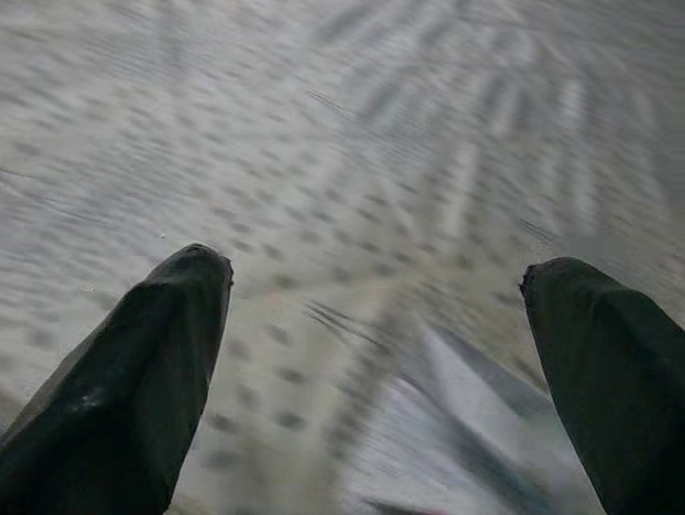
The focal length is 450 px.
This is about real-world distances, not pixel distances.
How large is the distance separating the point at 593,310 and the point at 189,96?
0.240 metres

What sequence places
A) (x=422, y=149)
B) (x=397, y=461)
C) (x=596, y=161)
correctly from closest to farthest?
1. (x=397, y=461)
2. (x=422, y=149)
3. (x=596, y=161)

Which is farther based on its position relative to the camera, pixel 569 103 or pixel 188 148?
pixel 569 103

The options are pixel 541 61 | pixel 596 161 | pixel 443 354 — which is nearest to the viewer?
pixel 443 354

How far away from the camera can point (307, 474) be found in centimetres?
14.5

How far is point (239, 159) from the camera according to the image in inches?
9.01

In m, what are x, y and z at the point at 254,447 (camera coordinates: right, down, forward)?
(-0.029, 0.061, 0.146)

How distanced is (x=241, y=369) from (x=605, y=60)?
1.714ft

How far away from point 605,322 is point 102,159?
0.692ft

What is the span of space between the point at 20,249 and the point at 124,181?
0.167ft

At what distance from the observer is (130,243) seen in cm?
18.2

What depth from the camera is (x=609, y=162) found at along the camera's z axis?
1.096 feet

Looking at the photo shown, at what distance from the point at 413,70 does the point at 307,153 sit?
15.0 cm

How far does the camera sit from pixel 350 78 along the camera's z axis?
12.16 inches

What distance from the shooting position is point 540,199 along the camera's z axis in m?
0.278

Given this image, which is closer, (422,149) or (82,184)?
(82,184)

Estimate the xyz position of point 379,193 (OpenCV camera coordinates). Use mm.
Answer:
(20, -34, 240)

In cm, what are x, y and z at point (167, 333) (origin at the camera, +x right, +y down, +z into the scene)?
(-2.6, 1.2, 6.8)

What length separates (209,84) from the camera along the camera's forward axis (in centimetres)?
26.3

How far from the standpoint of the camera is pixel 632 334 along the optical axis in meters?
0.067

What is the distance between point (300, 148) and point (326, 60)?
108mm

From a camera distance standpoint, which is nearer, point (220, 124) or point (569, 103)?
point (220, 124)

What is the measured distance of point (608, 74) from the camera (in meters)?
0.455
